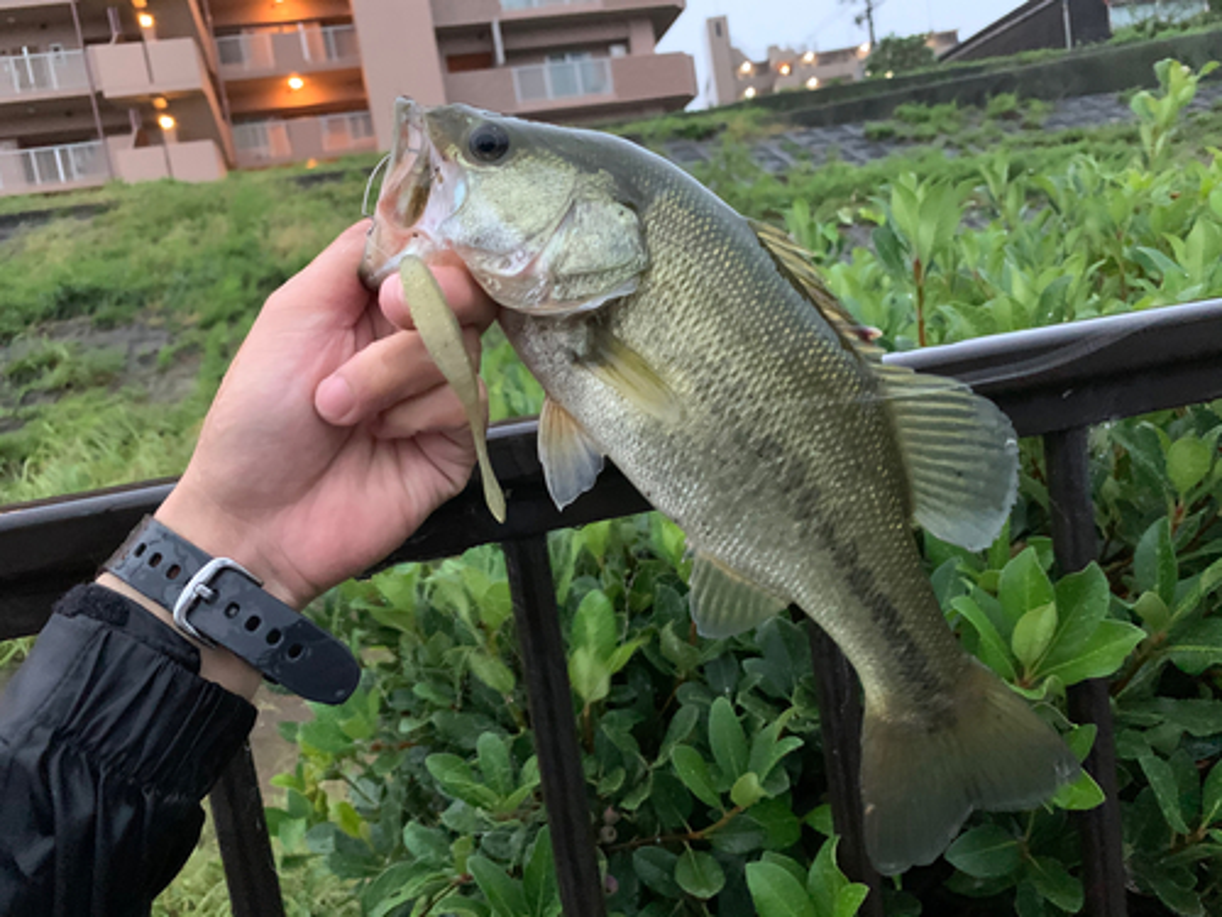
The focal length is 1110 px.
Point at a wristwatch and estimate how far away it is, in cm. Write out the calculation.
Pixel: (235, 612)
Opposite edges: (123, 544), (353, 690)
Apparent size = sqrt((353 - 123)**2 + (690 - 544)**2) = 272 px
Actual size ~ 8.4 cm
Depth = focal length * actual size / apparent size = 1110 * 8.4 / 272 = 34.3 cm
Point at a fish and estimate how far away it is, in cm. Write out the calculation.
Pixel: (744, 431)
Opposite edges: (406, 101), (1052, 791)
Apparent size = sqrt((1052 - 406)**2 + (791 - 101)**2) = 945 px
Actual size ~ 25.4 cm
Depth = focal length * actual size / apparent size = 1110 * 25.4 / 945 = 29.8 cm
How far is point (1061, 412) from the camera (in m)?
0.405
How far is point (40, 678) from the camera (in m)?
0.326
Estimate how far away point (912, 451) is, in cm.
31.0
